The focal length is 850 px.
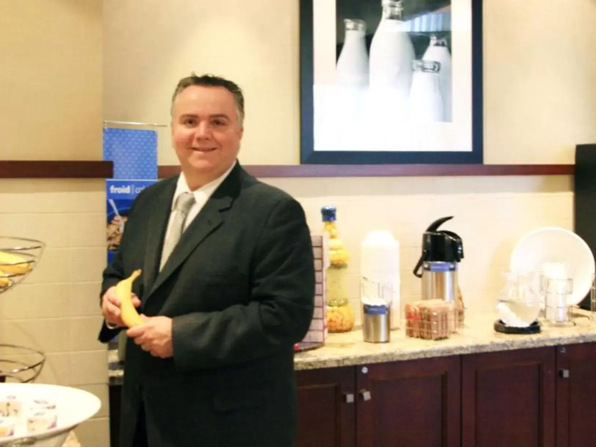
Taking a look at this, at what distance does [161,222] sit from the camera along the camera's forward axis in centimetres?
223

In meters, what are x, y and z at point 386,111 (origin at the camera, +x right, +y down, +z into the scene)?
(0.39, -0.49, 3.66)

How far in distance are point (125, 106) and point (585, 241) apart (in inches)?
85.2

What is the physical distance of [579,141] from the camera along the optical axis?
13.3 feet

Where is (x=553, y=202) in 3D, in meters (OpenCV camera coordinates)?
(1.21, -0.10, 3.97)

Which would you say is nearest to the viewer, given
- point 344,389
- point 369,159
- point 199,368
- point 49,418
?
point 49,418

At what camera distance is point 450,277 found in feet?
11.2

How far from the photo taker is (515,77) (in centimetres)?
390

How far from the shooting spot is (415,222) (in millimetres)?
3721

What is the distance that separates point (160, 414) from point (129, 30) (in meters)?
1.74

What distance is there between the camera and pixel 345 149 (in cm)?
360

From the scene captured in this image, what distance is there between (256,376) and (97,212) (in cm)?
85

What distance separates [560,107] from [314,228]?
138 centimetres

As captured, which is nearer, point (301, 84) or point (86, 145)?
point (86, 145)

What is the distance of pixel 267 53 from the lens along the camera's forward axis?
3492 mm

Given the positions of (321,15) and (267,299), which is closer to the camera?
(267,299)

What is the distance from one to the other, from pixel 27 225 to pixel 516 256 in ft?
7.10

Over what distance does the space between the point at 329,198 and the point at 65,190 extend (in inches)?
51.4

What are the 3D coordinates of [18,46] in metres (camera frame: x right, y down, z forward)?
(-0.84, -0.53, 2.57)

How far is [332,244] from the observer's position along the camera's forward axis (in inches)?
133

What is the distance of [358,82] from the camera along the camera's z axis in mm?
3606

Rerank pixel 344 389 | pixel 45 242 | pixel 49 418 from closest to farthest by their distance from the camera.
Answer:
pixel 49 418 < pixel 45 242 < pixel 344 389

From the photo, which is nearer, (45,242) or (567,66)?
(45,242)
